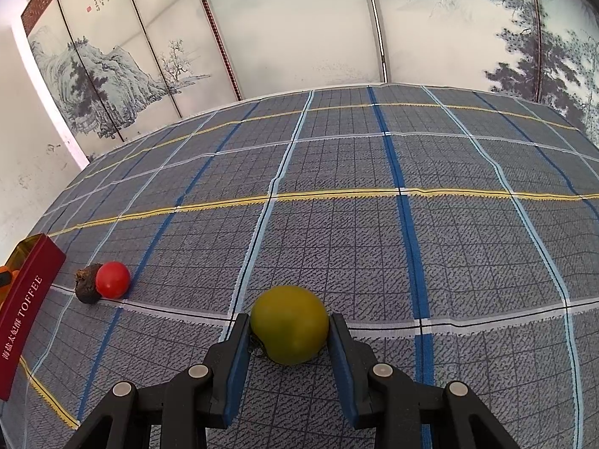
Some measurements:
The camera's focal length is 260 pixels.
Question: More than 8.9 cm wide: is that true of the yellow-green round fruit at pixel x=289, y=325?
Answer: no

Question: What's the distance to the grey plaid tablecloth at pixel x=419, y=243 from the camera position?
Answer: about 14.9 cm

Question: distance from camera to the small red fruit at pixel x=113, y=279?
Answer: about 16.8 cm

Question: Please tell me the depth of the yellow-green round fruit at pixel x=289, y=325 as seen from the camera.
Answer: about 10.8 cm

